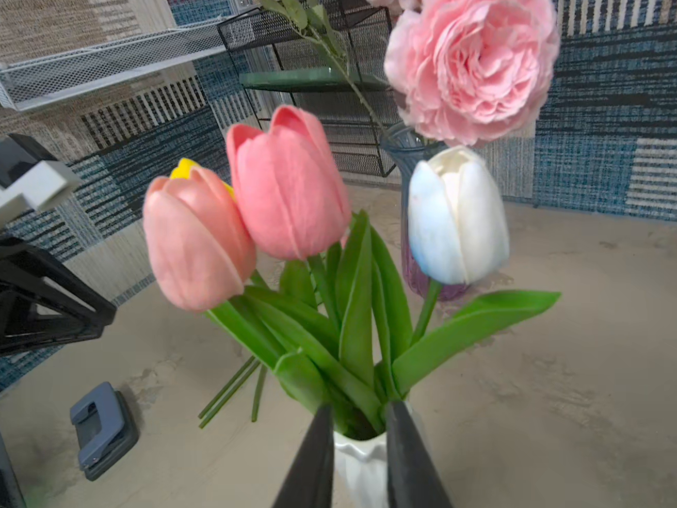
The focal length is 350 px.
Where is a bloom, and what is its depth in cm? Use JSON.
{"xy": [457, 226], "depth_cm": 10.9}
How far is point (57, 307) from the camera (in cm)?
26.5
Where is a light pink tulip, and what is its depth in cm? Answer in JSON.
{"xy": [199, 243], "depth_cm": 10.3}
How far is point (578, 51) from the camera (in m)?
0.510
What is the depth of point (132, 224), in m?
0.725
